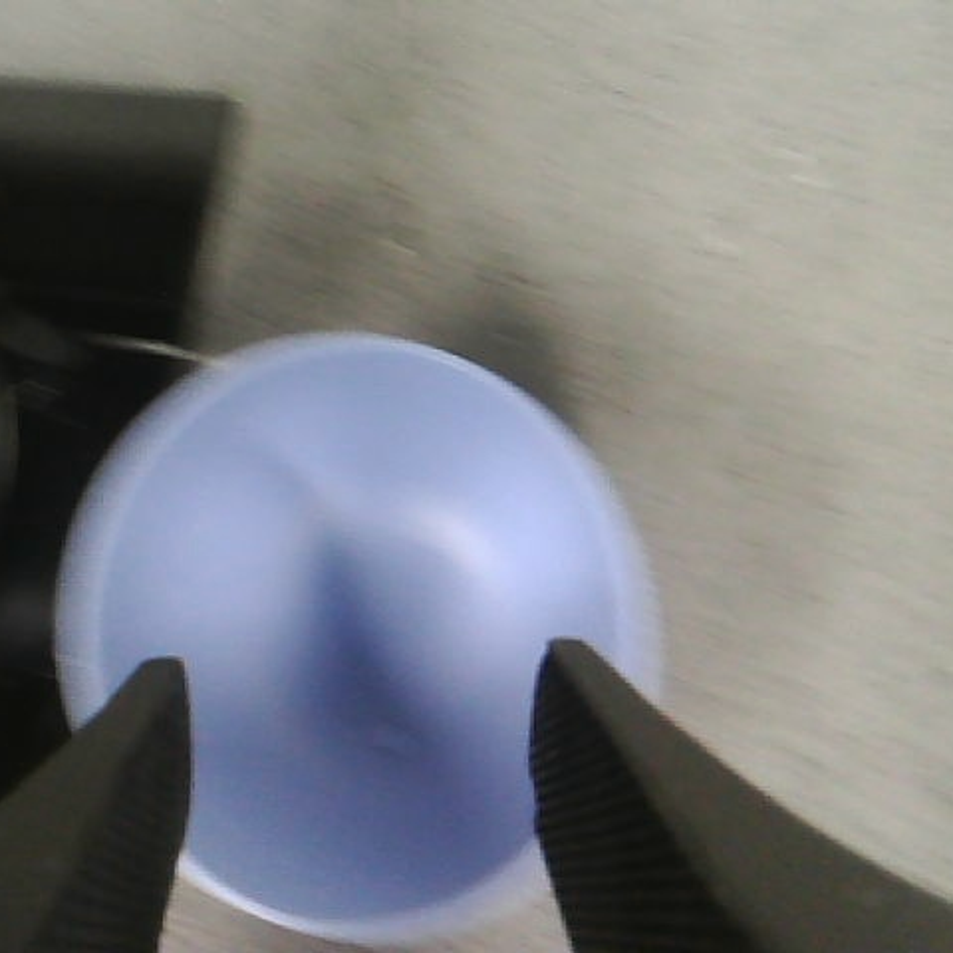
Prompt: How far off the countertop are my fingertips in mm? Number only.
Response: 195

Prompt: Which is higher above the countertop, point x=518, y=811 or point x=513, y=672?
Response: point x=518, y=811

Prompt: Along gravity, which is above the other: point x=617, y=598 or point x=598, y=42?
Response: point x=617, y=598

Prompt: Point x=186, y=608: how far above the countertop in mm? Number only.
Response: 28

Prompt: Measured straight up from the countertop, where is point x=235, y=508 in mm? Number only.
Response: 31

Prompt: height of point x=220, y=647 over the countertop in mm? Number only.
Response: 19

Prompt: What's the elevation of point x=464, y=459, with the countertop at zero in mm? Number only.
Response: 45

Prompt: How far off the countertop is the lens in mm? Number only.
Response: 315

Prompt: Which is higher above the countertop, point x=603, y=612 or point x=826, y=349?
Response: point x=603, y=612

